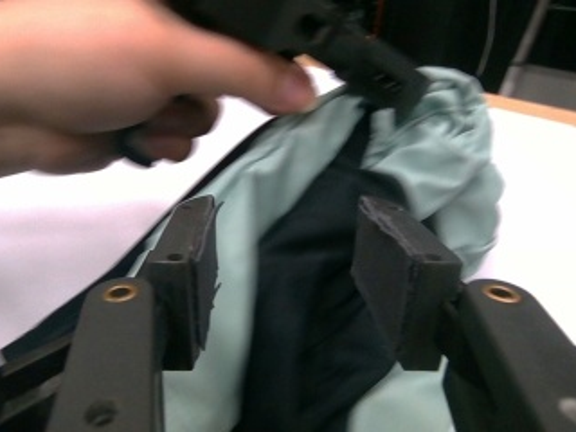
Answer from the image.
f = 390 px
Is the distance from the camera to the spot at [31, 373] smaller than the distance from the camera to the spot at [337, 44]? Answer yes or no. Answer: Yes.
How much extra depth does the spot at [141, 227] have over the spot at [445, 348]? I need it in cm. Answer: Seen from the camera, the spot at [141, 227] lies further off than the spot at [445, 348] by about 18.6 centimeters.
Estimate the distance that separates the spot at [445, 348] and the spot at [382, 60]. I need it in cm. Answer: The spot at [445, 348] and the spot at [382, 60] are 12.8 centimeters apart.
